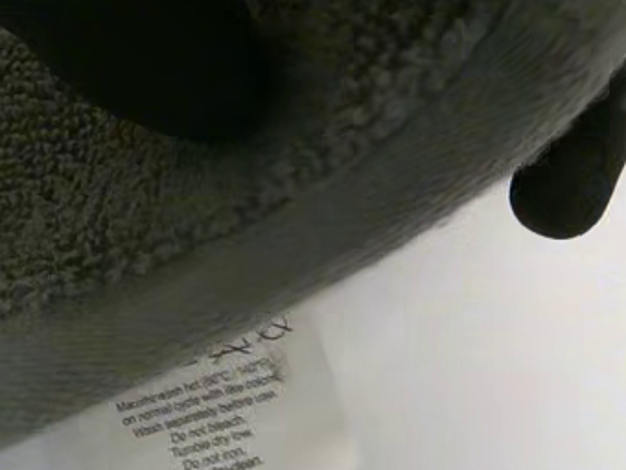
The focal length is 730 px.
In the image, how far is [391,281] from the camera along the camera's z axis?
0.230 m

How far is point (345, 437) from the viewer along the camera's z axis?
0.213 meters

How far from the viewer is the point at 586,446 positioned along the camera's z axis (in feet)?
0.925

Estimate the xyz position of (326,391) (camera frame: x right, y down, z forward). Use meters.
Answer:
(0.004, 0.045, 0.209)

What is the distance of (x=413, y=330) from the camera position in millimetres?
233

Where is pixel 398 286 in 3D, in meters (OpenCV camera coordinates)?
(0.027, 0.016, 0.231)

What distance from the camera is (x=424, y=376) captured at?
234 millimetres

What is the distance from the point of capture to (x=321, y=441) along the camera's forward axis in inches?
8.17

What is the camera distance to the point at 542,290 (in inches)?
10.79

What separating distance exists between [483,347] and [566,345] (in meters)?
0.049

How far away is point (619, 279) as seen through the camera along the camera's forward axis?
1.008 feet

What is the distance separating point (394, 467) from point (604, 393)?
0.386 ft

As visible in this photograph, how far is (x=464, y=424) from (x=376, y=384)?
4.3 cm

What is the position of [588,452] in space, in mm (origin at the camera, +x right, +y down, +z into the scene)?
(108, 85, 283)

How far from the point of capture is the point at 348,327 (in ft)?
0.710

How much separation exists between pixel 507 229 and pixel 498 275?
0.72 inches
